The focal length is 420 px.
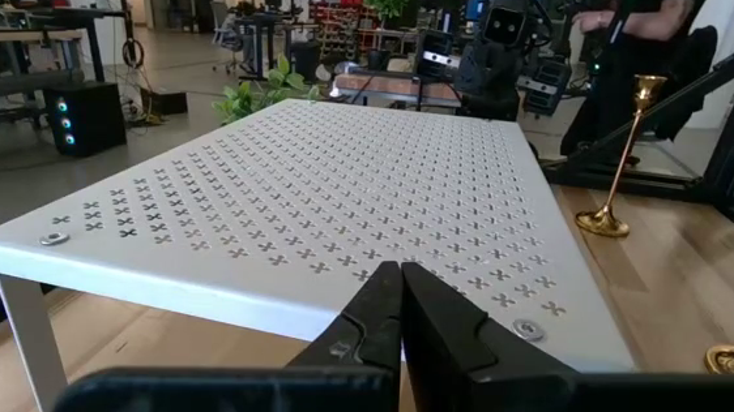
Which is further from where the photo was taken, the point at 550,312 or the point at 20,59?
the point at 20,59

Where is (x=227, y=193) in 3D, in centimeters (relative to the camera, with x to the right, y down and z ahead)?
(-6.6, -0.6, 19.9)

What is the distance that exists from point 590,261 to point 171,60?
517.4 cm

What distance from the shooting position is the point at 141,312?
352 millimetres

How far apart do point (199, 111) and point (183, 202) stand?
14.921 feet

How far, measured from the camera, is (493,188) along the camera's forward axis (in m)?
0.232

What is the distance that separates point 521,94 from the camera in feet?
1.817

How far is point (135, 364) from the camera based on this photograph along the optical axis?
11.82 inches

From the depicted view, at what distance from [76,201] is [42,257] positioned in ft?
0.152

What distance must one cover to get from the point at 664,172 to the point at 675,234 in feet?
0.776

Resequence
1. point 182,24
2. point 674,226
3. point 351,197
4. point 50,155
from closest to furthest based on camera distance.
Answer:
point 351,197 → point 674,226 → point 50,155 → point 182,24

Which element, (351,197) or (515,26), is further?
(515,26)

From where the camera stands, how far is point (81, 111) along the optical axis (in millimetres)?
3106

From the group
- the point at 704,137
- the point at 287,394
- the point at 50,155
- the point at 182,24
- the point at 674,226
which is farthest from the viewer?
the point at 182,24

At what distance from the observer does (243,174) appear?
22.3 centimetres

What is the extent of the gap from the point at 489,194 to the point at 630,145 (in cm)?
42.9

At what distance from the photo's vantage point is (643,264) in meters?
0.504

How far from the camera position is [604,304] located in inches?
5.43

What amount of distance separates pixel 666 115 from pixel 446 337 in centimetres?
77.5

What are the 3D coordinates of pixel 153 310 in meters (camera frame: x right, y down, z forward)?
(-0.182, 0.090, 0.354)

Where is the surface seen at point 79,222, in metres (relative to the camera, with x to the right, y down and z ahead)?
(-0.114, 0.006, 0.164)

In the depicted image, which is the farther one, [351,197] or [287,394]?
[351,197]

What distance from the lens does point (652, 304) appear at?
0.421 meters
